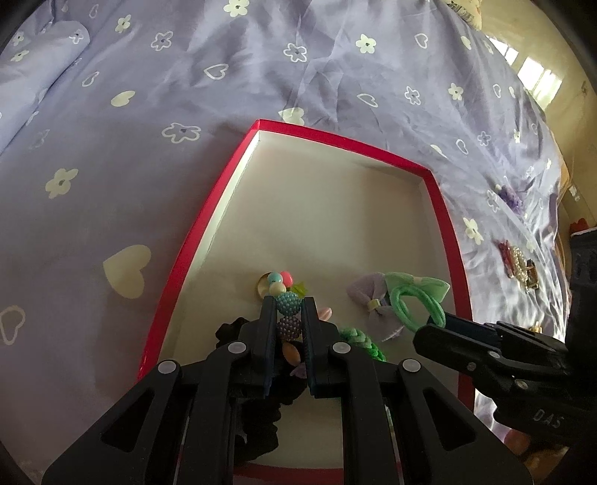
(1) Which one is less deep in the scene, the red-rimmed box near (443,220) or the lilac bow near (369,299)? Answer in JSON.
Solution: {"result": "lilac bow"}
(2) Tell me if pixel (322,192) is nearer to the camera than 28 cm. Answer in JSON.
Solution: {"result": true}
(3) Can you tell me whether pixel (397,96) or the black scrunchie near (257,418) is closer to the camera? Answer in JSON.
Solution: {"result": "black scrunchie near (257,418)"}
(4) pixel (315,177) vs pixel (328,299), which is further away
Answer in JSON.
Solution: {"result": "pixel (315,177)"}
(5) Note to self: check how much farther pixel (357,187) is from the camera than pixel (353,296). (Unit: cm) Answer in JSON.
Solution: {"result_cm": 6.5}
(6) How far would I have to move to get from the red-rimmed box near (443,220) to the black scrunchie near (257,418) in a straight line in cm? Answer in JSON.
Solution: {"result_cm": 23.0}
(7) Give me the direct distance from the lilac bow near (369,299) to pixel (353,296). (Unit: cm) Answer in JSON.
Solution: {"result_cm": 1.2}
(8) What is the depth value of pixel (296,382) in cm? Answer in JSON.
Solution: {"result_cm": 10.8}
